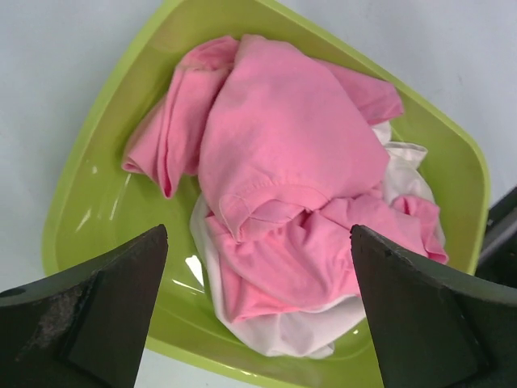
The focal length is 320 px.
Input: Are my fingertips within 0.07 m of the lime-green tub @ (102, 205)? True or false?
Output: false
